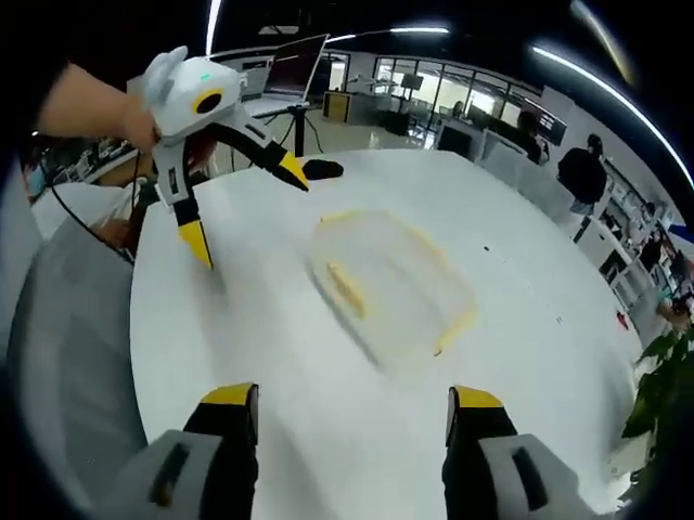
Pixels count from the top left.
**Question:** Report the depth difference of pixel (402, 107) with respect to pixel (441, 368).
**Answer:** Pixel (402, 107) is 357.7 cm farther back.

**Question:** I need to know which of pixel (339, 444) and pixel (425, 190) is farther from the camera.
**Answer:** It would be pixel (425, 190).

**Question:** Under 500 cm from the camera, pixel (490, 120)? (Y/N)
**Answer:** Y

